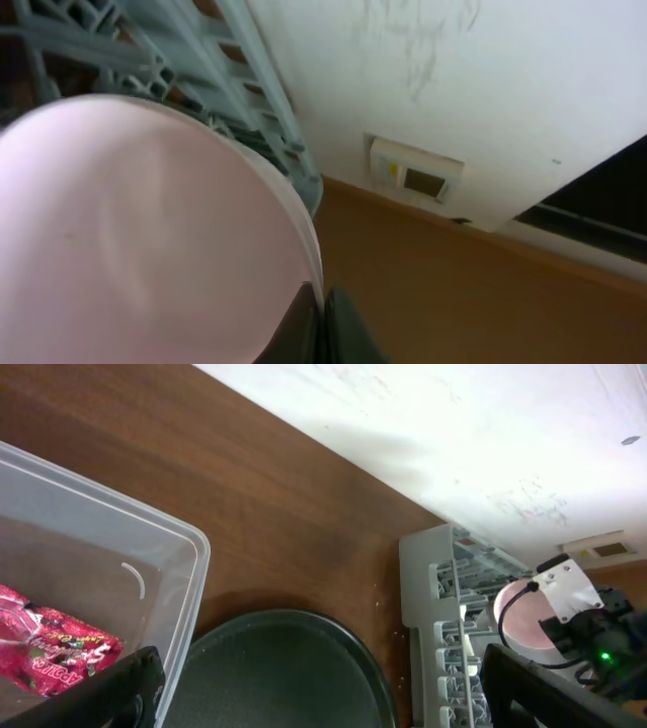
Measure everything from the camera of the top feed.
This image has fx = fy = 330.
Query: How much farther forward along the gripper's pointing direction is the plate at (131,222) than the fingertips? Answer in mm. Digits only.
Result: 41
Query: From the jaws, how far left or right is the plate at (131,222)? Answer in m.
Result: 0.076 left
